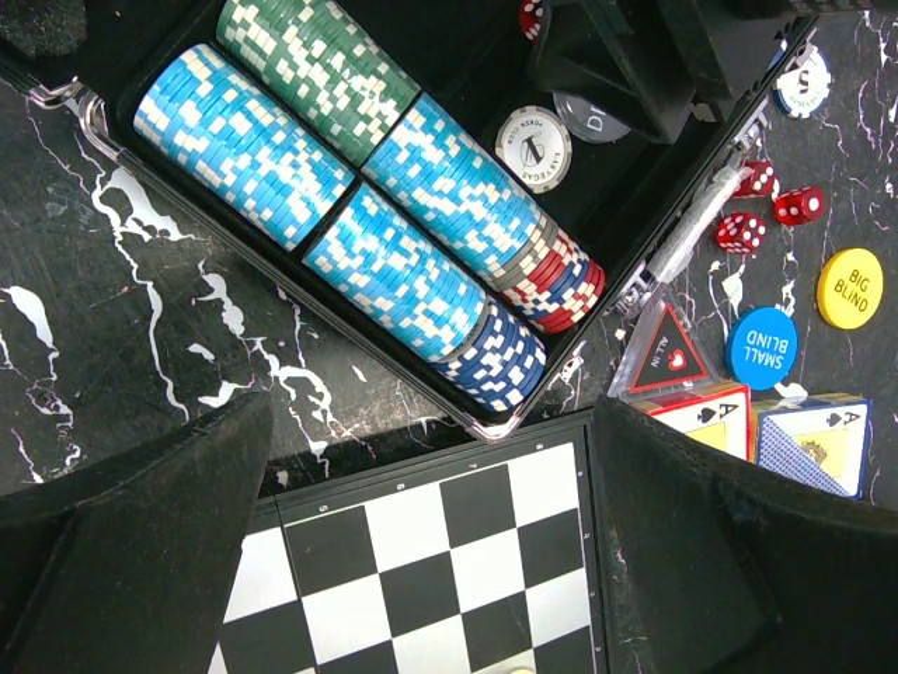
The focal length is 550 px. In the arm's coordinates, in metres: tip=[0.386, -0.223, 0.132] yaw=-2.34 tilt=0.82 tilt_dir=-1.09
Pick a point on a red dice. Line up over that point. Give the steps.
Red dice: pixel (740, 232)
Where the gripper would land: (355, 355)
Gap right in the picture ~ 0.204 m
Gap up in the picture ~ 0.062 m
Picture right, in the arm's axes = (cos(yaw), sin(yaw)) = (cos(-2.34), sin(-2.34)) = (-0.696, -0.718)
Picture up, in the arm's axes = (-sin(yaw), cos(yaw)) = (0.718, -0.696)
Move = gap right * picture right + gap up * picture up = 0.204 * (-0.696, -0.718) + 0.062 * (0.718, -0.696) = (-0.097, -0.190) m
Target = tip + move = (0.386, -0.223) + (-0.097, -0.190) = (0.289, -0.413) m
Distance to move = sqrt((-0.097)**2 + (-0.190)**2) = 0.213 m
Already lined up (within 0.02 m)? 0.213 >= 0.02, so no
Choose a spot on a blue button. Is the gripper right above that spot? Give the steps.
Blue button: pixel (762, 344)
Where the gripper would land: (355, 355)
Gap right in the picture ~ 0.240 m
Gap up in the picture ~ -0.001 m
Picture right, in the arm's axes = (cos(yaw), sin(yaw)) = (cos(-2.34), sin(-2.34)) = (-0.696, -0.718)
Picture up, in the arm's axes = (-sin(yaw), cos(yaw)) = (0.718, -0.696)
Move = gap right * picture right + gap up * picture up = 0.240 * (-0.696, -0.718) + (-0.001) * (0.718, -0.696) = (-0.168, -0.172) m
Target = tip + move = (0.386, -0.223) + (-0.168, -0.172) = (0.218, -0.395) m
Distance to move = sqrt((-0.168)**2 + (-0.172)**2) = 0.240 m
Lined up (within 0.02 m)? 0.240 >= 0.02, so no
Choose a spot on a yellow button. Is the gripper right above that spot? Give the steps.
Yellow button: pixel (849, 291)
Where the gripper would land: (355, 355)
Gap right in the picture ~ 0.307 m
Gap up in the picture ~ 0.031 m
Picture right, in the arm's axes = (cos(yaw), sin(yaw)) = (cos(-2.34), sin(-2.34)) = (-0.696, -0.718)
Picture up, in the arm's axes = (-sin(yaw), cos(yaw)) = (0.718, -0.696)
Move = gap right * picture right + gap up * picture up = 0.307 * (-0.696, -0.718) + 0.031 * (0.718, -0.696) = (-0.191, -0.242) m
Target = tip + move = (0.386, -0.223) + (-0.191, -0.242) = (0.195, -0.465) m
Distance to move = sqrt((-0.191)**2 + (-0.242)**2) = 0.308 m
Lined up (within 0.02 m)? 0.308 >= 0.02, so no
